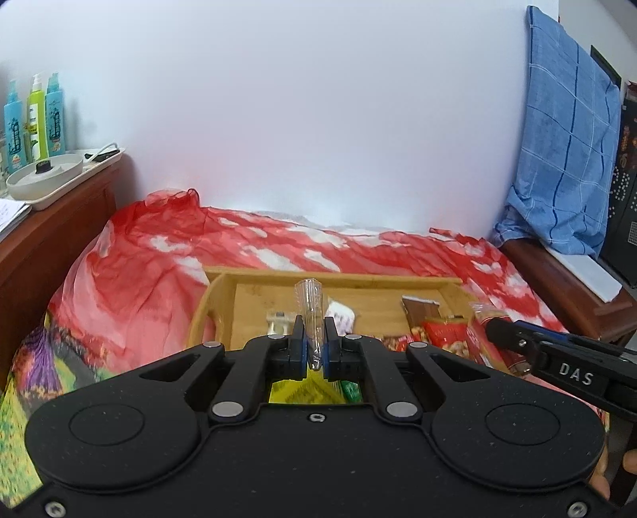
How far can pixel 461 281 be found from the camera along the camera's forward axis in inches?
16.73

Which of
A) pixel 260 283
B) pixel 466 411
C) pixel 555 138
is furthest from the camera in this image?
pixel 555 138

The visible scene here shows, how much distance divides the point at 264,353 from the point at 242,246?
1.290ft

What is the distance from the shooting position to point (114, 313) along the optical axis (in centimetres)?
29.2

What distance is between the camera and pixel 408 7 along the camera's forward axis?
433 mm

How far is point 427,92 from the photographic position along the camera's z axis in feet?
1.76

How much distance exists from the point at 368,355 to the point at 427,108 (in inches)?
24.37

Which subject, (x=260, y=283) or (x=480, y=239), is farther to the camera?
(x=480, y=239)

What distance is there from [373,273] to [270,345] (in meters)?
0.37

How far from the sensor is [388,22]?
0.45 meters

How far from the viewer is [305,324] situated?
123mm

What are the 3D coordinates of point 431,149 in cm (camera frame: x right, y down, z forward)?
(25.8, -22.9, 60.6)

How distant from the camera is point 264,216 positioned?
0.60 m

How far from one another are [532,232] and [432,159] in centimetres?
33.9

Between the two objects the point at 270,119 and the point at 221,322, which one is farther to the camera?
the point at 270,119

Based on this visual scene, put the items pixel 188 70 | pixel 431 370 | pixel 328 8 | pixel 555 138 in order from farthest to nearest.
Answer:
pixel 555 138 → pixel 188 70 → pixel 328 8 → pixel 431 370

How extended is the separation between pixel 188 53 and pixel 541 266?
35.03 inches

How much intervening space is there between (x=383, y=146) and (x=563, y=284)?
20.25 inches

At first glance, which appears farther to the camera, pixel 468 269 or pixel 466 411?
pixel 468 269

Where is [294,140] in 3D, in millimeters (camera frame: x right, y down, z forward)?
(-46, -227, 578)

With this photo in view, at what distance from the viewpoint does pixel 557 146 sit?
0.53 metres

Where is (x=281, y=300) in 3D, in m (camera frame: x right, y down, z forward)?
(-0.043, 0.059, 0.354)

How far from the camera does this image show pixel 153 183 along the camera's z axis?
0.59m
